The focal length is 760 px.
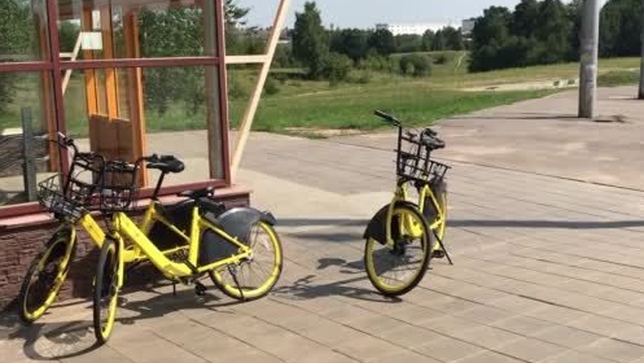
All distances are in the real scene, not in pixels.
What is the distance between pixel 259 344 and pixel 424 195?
1901 millimetres

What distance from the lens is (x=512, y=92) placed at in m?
28.3

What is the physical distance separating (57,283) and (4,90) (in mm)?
1527

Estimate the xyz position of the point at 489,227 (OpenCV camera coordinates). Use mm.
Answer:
(1621, 446, 7395)

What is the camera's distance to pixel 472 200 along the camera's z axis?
8758mm

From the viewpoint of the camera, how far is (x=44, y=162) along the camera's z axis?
5.45 m

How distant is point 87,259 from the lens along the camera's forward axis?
5.34m

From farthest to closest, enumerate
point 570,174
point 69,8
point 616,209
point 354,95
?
point 354,95, point 570,174, point 616,209, point 69,8

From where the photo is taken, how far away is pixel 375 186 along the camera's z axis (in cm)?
974

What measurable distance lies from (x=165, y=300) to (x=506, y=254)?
2868mm

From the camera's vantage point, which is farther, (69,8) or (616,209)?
(616,209)

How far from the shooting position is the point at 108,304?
14.8 ft

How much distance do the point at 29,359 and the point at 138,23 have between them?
3147 millimetres

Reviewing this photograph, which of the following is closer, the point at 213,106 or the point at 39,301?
the point at 39,301

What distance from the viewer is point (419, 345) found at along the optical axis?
173 inches

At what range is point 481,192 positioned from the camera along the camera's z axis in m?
9.24

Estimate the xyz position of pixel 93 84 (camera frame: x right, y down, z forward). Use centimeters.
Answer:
(-199, -84, 659)

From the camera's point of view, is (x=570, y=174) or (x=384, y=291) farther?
(x=570, y=174)

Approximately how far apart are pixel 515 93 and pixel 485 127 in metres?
11.3

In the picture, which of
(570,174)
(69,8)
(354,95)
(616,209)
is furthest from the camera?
(354,95)

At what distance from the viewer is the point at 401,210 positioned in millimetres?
5436

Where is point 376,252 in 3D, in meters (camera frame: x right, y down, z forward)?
(0.40, 0.52, 5.55)

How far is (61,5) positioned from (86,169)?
1354mm
